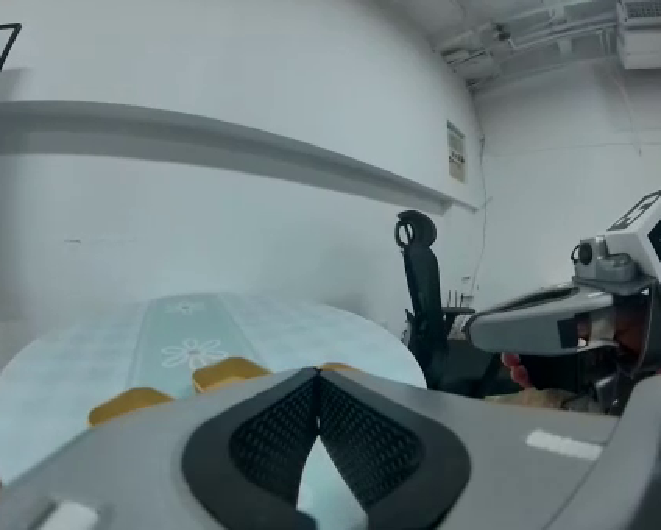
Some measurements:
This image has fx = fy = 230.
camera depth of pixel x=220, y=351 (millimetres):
517
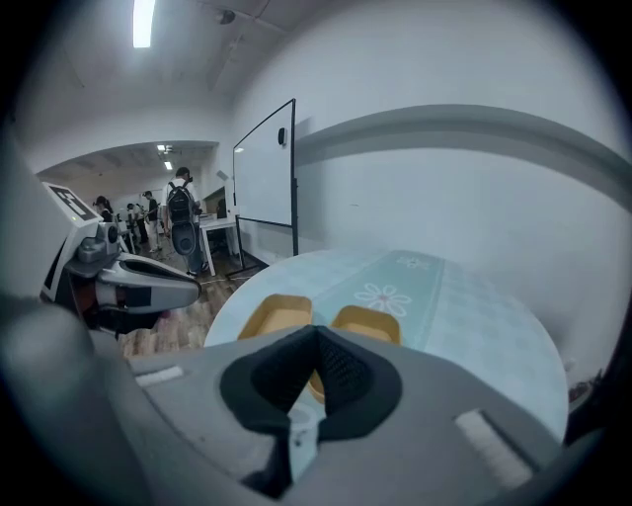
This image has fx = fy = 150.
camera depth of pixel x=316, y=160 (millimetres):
1112
